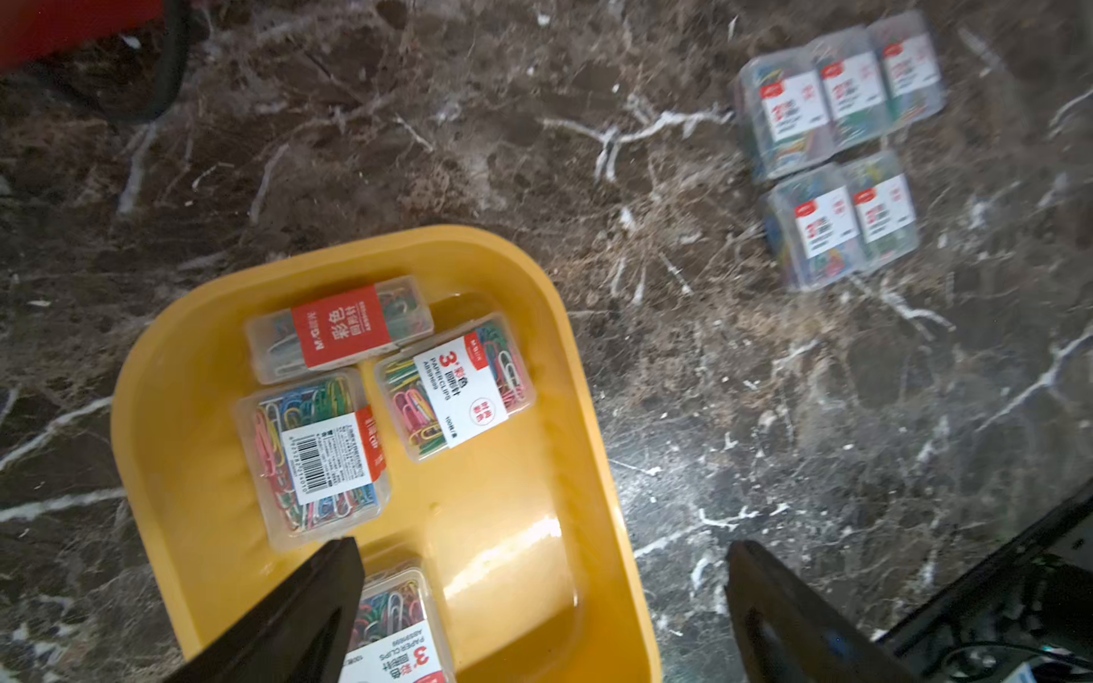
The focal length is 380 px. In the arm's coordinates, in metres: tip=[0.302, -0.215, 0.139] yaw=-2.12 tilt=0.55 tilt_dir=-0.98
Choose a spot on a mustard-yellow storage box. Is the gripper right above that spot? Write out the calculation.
Mustard-yellow storage box: pixel (502, 490)
Where the gripper would land: (486, 443)
Offset right in the picture ≈ 0.009 m
Offset up in the picture ≈ -0.026 m
Picture right, in the arm's axes = (cos(yaw), sin(yaw)) = (cos(-2.12), sin(-2.12)) = (-0.522, -0.853)
Picture up, in the arm's axes = (-sin(yaw), cos(yaw)) = (0.853, -0.522)
Move = offset right · picture right + offset up · picture up = 0.009 · (-0.522, -0.853) + (-0.026) · (0.853, -0.522) = (-0.027, 0.006) m
New position = tip + move = (0.302, -0.215) + (-0.027, 0.006) = (0.275, -0.209) m
Distance to move = √((-0.027)² + 0.006²) = 0.028 m
Lined up (within 0.02 m)? 0.028 ≥ 0.02, so no
